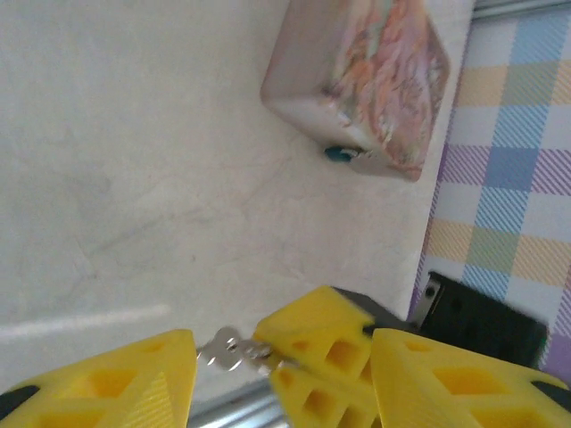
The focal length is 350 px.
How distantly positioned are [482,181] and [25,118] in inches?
32.13

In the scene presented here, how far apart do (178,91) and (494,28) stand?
31.31 inches

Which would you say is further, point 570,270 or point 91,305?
point 570,270

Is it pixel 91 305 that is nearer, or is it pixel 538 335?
pixel 538 335

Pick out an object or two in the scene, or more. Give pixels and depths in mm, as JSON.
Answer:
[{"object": "padlock", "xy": [340, 153], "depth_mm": 412}]

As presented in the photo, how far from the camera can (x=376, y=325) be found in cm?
12.3

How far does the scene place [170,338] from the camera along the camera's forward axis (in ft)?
0.272

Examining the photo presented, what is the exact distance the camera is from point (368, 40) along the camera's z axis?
0.330 m

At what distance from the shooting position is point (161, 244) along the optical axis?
12.12 inches

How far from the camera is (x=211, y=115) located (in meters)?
0.321

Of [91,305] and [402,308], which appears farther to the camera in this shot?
[402,308]

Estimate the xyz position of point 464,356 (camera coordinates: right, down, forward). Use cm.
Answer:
(3.9, 3.0, 7.3)

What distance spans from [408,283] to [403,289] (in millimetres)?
23

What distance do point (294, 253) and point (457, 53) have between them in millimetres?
584

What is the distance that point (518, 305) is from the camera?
0.709 metres

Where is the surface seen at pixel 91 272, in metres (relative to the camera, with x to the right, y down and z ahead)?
(-0.146, 0.044, 0.269)

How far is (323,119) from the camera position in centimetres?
34.1

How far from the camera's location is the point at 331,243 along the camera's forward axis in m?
0.504
